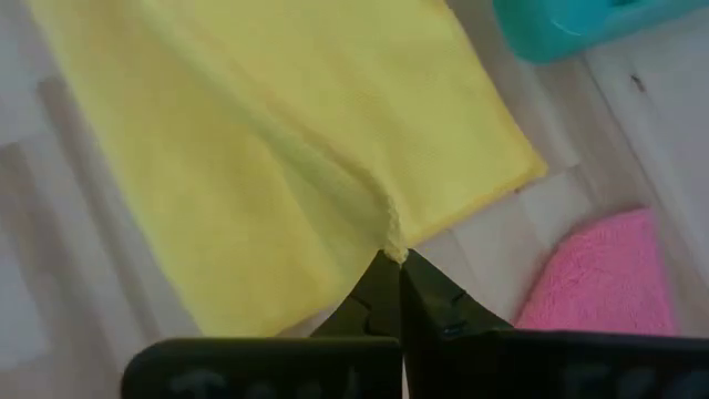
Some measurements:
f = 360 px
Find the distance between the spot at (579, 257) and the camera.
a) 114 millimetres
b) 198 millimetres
b
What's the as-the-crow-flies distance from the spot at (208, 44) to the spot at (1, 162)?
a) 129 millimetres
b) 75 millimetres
a
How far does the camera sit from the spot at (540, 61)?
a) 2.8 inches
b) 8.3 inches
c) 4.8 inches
b
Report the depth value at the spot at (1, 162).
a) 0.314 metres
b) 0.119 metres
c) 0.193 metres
c
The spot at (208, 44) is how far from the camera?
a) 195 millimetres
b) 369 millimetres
a
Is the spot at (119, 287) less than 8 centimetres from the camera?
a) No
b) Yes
a
